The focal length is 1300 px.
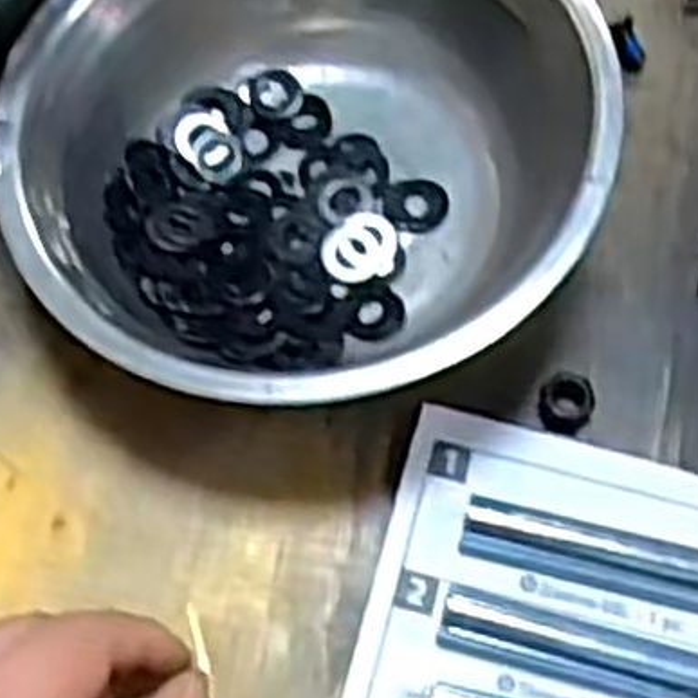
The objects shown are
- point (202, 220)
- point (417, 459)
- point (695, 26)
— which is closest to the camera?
point (417, 459)

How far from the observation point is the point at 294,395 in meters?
0.36

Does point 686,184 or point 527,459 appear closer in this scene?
point 527,459

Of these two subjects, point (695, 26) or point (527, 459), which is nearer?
point (527, 459)

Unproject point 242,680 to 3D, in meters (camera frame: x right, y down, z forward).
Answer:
(-0.031, 0.098, 0.382)

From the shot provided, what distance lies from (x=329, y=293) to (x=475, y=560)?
101 mm

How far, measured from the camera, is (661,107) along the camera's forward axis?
18.50 inches

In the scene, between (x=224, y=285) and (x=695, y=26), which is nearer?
(x=224, y=285)

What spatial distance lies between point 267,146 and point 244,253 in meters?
0.04

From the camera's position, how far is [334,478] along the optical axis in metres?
0.41

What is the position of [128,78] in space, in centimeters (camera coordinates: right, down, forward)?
(-7.3, -9.0, 43.6)

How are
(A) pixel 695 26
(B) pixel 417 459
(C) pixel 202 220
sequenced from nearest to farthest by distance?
(B) pixel 417 459, (C) pixel 202 220, (A) pixel 695 26

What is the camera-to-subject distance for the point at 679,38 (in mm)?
486

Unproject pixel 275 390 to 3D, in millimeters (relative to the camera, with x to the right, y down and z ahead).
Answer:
(-20, 11, 358)

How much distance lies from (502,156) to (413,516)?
12.4cm

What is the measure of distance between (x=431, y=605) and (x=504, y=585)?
23 mm

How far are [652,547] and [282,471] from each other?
0.12 meters

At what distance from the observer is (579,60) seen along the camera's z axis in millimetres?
393

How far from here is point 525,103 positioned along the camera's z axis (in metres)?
0.42

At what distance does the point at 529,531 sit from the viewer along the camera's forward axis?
390 mm

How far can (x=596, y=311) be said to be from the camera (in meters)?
0.43

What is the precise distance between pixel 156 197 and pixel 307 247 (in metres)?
0.06

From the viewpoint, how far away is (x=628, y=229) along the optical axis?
0.44 meters
